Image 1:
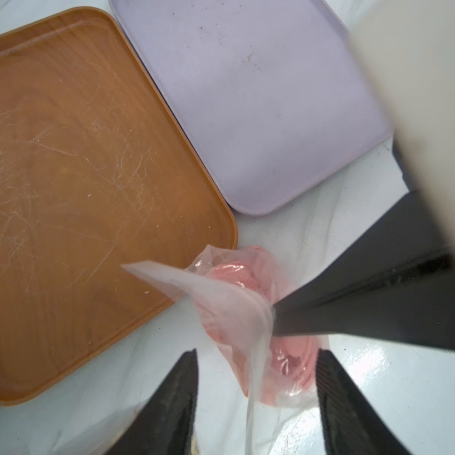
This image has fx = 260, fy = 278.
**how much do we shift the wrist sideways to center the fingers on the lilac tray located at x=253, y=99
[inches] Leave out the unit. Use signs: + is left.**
+0.2

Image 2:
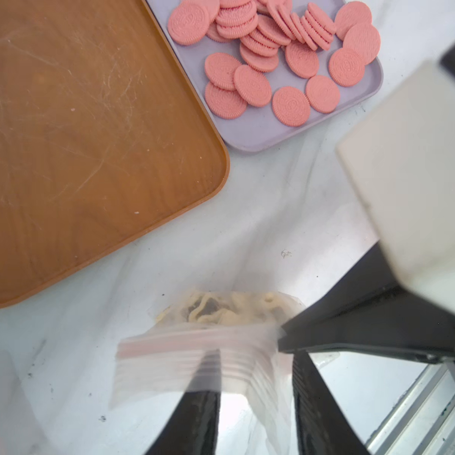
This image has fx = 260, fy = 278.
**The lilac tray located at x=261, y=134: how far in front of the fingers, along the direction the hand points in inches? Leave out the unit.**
8.2

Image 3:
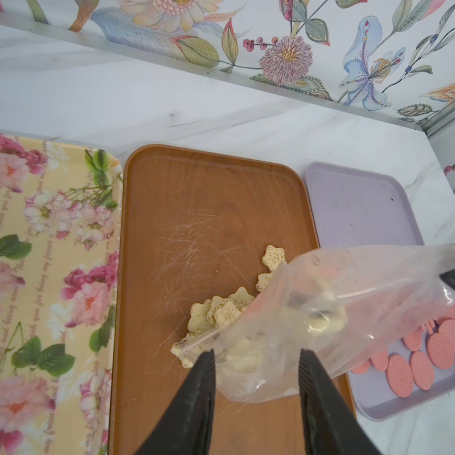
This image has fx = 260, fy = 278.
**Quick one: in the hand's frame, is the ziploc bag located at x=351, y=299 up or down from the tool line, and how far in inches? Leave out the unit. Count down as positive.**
-0.6

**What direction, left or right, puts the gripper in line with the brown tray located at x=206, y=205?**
left

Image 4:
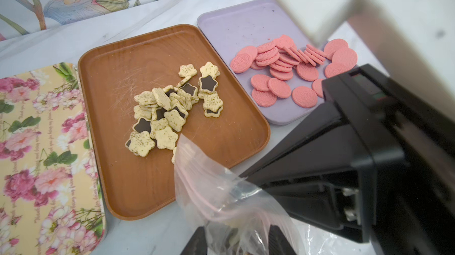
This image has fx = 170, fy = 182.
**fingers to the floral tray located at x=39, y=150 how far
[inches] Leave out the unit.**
11.6

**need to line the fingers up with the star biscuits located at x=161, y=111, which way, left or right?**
left

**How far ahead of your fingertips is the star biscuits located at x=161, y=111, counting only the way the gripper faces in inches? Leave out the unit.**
6.5

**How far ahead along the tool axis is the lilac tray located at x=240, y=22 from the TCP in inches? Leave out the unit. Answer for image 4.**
15.4

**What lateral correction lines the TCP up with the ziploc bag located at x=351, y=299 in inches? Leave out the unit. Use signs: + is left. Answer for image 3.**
-1.5

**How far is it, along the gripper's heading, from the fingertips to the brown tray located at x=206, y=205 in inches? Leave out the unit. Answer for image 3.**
7.9

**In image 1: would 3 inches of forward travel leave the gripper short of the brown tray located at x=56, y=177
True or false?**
True

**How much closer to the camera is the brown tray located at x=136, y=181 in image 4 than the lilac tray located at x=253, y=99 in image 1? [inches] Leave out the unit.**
2.3

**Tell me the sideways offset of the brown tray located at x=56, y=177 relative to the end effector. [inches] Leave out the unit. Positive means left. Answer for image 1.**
+7.3

